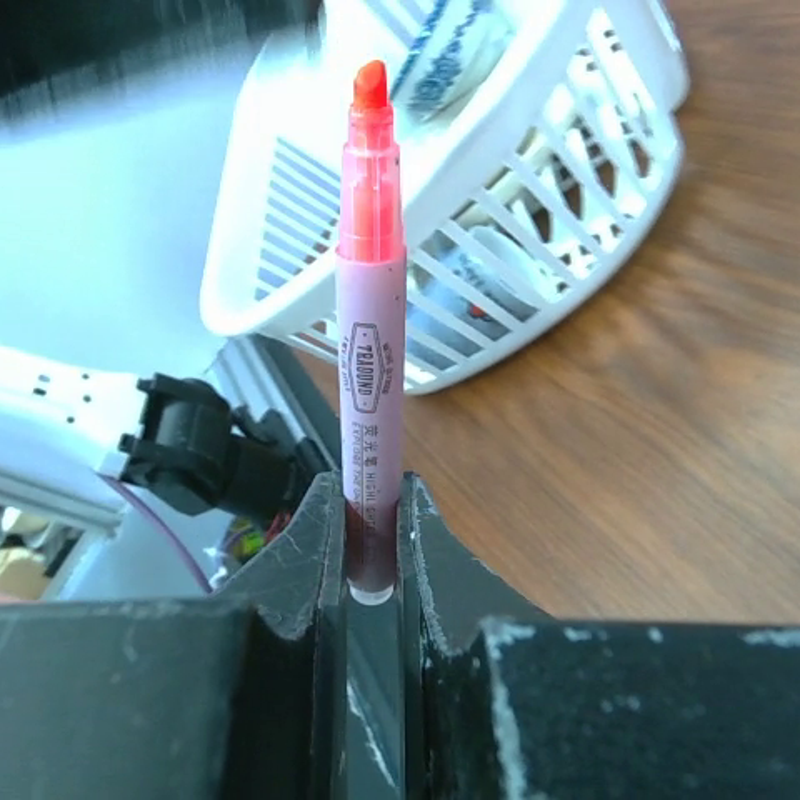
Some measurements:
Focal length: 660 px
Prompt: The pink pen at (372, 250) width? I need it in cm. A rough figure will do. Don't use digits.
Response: One centimetre.

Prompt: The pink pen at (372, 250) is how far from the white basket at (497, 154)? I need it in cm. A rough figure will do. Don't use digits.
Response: Twenty-three centimetres.

